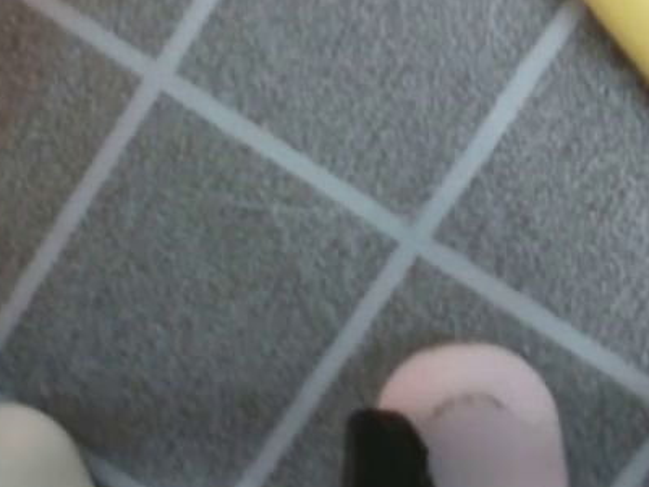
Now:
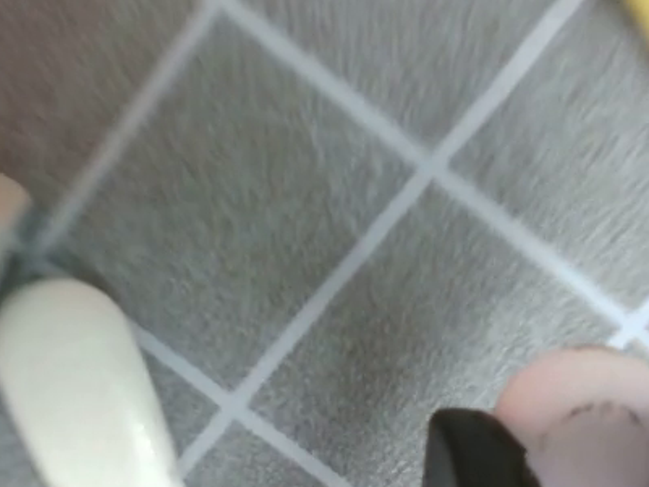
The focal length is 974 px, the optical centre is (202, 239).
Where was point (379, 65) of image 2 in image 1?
[341, 133]
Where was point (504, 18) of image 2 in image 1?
[473, 69]
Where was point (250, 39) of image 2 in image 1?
[195, 118]
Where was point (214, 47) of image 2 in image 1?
[157, 130]
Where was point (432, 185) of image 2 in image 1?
[418, 260]
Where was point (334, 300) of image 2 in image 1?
[323, 406]
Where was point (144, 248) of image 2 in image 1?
[100, 362]
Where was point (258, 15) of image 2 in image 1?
[201, 91]
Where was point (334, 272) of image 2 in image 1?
[319, 373]
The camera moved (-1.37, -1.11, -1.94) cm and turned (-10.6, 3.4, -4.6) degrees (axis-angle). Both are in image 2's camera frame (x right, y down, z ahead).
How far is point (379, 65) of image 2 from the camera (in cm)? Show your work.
Match in image 1: (341, 133)
Lens distortion: small
Corrected for the turn = (341, 133) rotated by (10.6, -3.4, 4.6) degrees = (302, -44)
Shift in y = -44 - 65 = -109 px
Pixels from centre = -44 - 239 = -283 px
Depth = (focal length × move down - pixels from centre × move ahead) / shift = (974 × (-1.11) - (-283) × (-1.94)) / (-109) = (-1081.14 - 549.02) / (-109) = -1630.16 / (-109) = 15.0 cm
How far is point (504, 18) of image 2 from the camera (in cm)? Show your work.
Match in image 1: (473, 69)
Lens distortion: small
Corrected for the turn = (473, 69) rotated by (10.6, -3.4, 4.6) degrees = (444, -99)
Shift in y = -99 - 18 = -117 px
Pixels from centre = -99 - 239 = -338 px
Depth = (focal length × move down - pixels from centre × move ahead) / shift = (974 × (-1.11) - (-338) × (-1.94)) / (-117) = (-1081.14 - 655.72) / (-117) = -1736.86 / (-117) = 14.8 cm
